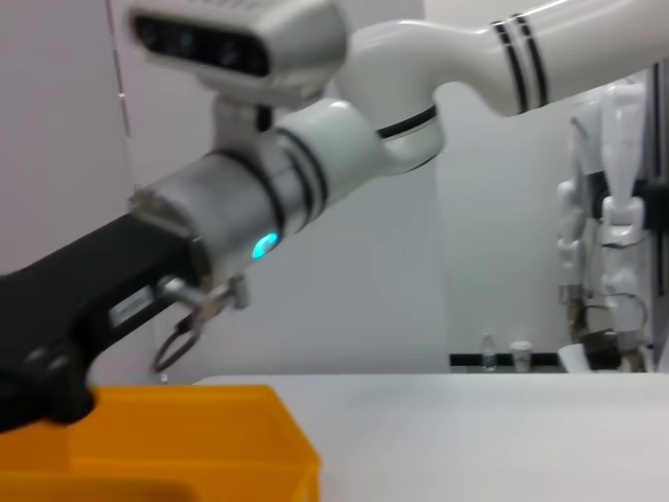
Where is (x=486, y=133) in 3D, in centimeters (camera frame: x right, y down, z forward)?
(68.3, -51.6, 274.2)

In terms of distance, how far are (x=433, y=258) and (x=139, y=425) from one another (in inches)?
17.75

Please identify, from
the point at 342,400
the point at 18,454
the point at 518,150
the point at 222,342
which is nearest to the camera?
the point at 18,454

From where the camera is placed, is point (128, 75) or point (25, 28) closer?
point (25, 28)

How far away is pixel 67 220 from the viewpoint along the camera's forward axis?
690 millimetres

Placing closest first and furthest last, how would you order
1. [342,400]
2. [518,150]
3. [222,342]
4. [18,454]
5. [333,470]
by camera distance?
[18,454] → [333,470] → [342,400] → [222,342] → [518,150]

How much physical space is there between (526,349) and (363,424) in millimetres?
2441

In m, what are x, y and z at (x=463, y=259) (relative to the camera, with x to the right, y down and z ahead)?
(0.619, 0.029, 2.893)

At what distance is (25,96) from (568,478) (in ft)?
2.01

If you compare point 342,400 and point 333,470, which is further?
point 342,400

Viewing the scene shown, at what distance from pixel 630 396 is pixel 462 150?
2185mm

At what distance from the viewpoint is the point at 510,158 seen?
108.28 inches

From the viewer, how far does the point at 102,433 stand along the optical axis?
1.692ft

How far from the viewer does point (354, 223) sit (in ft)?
2.75

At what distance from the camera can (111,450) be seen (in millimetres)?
516

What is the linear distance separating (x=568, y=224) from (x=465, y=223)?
2.003 ft

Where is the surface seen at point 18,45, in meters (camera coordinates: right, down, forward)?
(-0.299, -0.202, 0.623)

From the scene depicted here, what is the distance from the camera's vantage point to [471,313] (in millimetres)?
2942

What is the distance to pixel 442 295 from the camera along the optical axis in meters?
0.84

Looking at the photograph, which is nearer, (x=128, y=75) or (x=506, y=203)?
(x=128, y=75)

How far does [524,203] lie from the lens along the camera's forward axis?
2789 millimetres

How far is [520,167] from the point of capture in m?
2.75

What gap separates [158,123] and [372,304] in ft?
1.23
